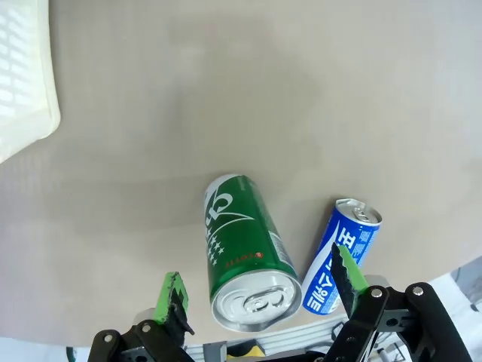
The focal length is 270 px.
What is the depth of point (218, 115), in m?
0.23
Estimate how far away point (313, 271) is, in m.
0.28
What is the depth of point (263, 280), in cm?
13.3
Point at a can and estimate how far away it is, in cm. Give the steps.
Location: (241, 241)
Endpoints: (208, 268), (278, 236)
Apparent span = sqrt((278 - 208)**2 + (268 - 236)**2) = 77 px
Real span ~ 4.8 cm
Distance from the camera = focal length * real span / apparent span = 270 * 4.8 / 77 = 16.8 cm
